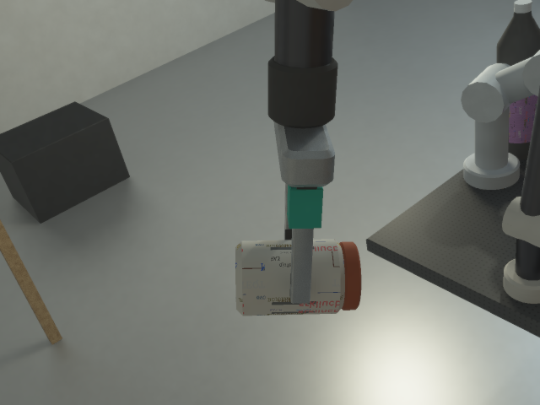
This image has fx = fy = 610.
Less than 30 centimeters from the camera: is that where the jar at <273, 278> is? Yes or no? no
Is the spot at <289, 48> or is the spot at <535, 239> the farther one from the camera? That would be the spot at <535, 239>.
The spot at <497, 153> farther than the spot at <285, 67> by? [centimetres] 68.9 centimeters more distance.
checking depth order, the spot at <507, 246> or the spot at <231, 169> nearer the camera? It looks like the spot at <507, 246> is nearer.
